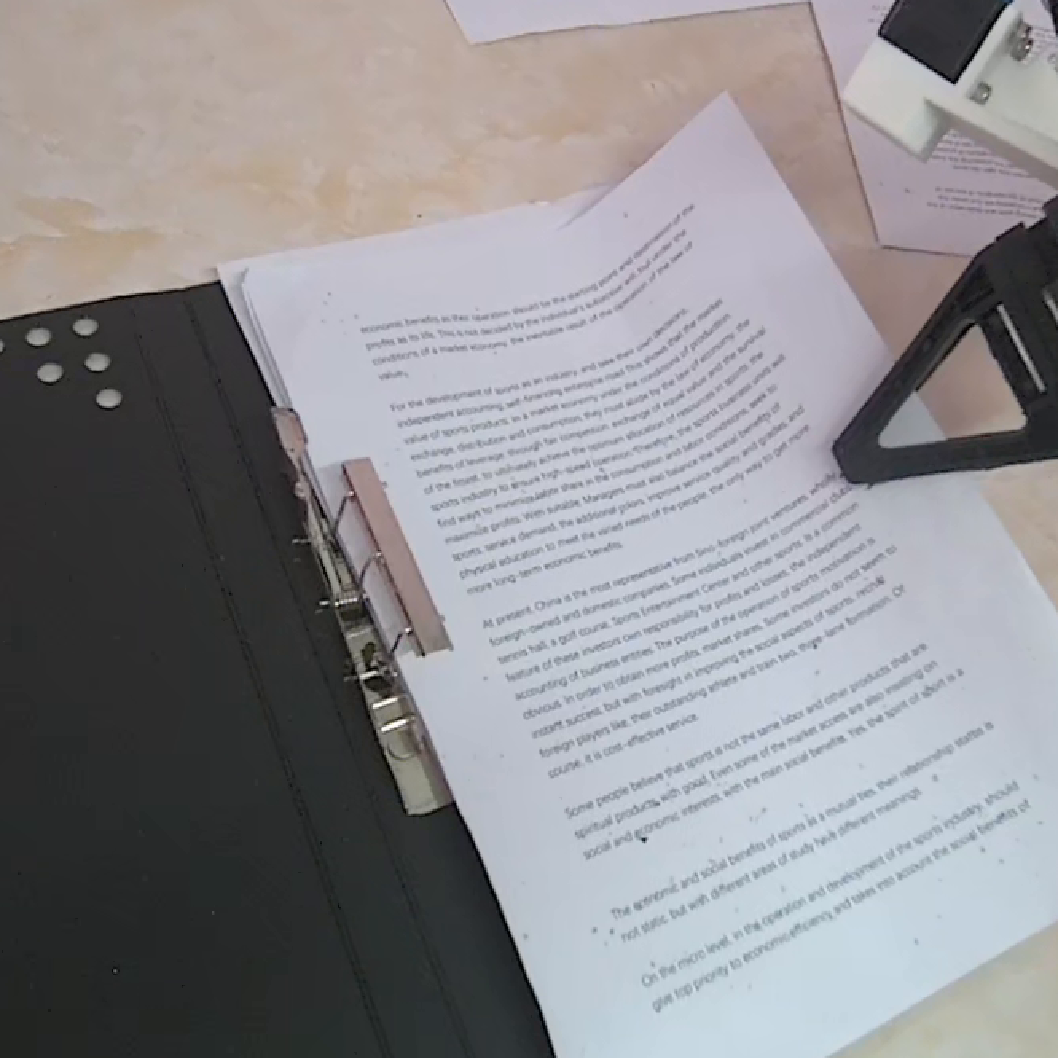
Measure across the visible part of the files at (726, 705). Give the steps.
Physical span ≈ 31.3 cm
Opposite edges: (445, 228), (906, 1011)
Span in pixels = √((906 − 445)² + (1011 − 228)²) = 909 px
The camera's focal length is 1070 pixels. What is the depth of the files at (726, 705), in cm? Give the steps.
Distance from the camera = focal length × physical span ÷ span in pixels = 1070 × 31.3 ÷ 909 = 36.8 cm
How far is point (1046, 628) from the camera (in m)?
0.400
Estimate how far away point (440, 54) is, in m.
0.476
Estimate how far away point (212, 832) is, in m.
0.300
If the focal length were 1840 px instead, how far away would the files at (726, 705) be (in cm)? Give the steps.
Distance from the camera = focal length × physical span ÷ span in pixels = 1840 × 31.3 ÷ 909 = 63.4 cm
